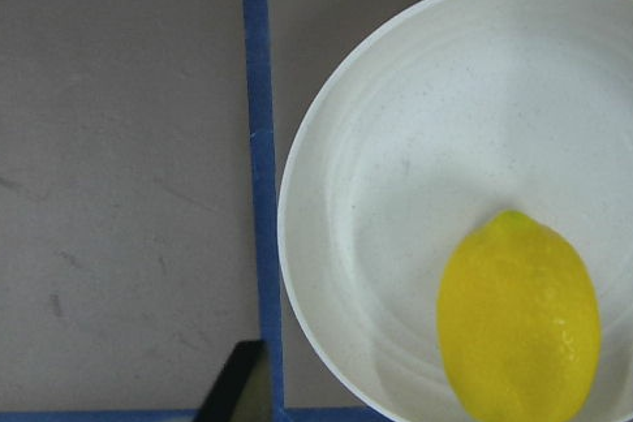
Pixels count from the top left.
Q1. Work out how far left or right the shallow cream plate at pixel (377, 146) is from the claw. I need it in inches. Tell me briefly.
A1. Roughly 0.9 inches left.

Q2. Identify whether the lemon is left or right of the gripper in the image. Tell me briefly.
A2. Right!

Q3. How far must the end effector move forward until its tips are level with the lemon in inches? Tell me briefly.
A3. Estimated 2.0 inches.

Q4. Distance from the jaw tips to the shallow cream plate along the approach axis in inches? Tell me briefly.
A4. Estimated 3.9 inches.

